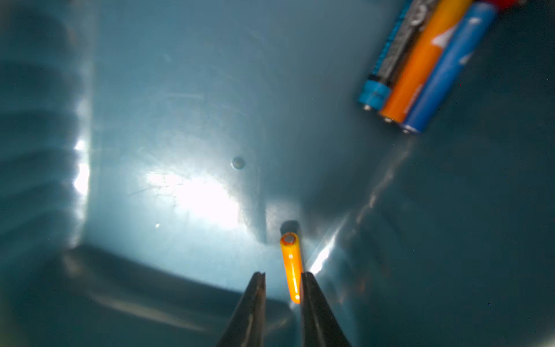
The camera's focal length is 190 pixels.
Work out how far left or right the orange battery at pixel (290, 261) is from the claw. I need it in cm. Digits only. Count right as positive.
=> 0.7
Depth to the orange battery at pixel (290, 261), please. I need it in cm. Digits only.
=> 10.9
